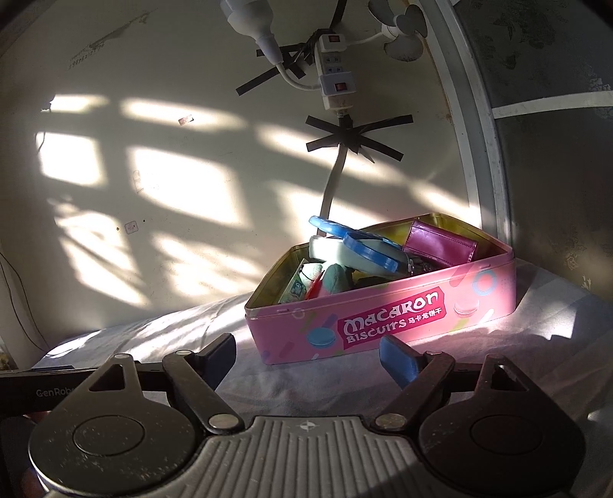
lens-to-power strip at pixel (x=333, y=77) distance - 418 mm
lens-to-pink biscuit tin at pixel (x=402, y=303) distance - 261 mm
lens-to-magenta wallet at pixel (x=441, y=245) distance - 351 mm
lens-to-surface at (x=359, y=271) distance - 340 mm
lens-to-surface at (x=450, y=67) distance - 436 mm
lens-to-surface at (x=312, y=422) distance - 57 mm
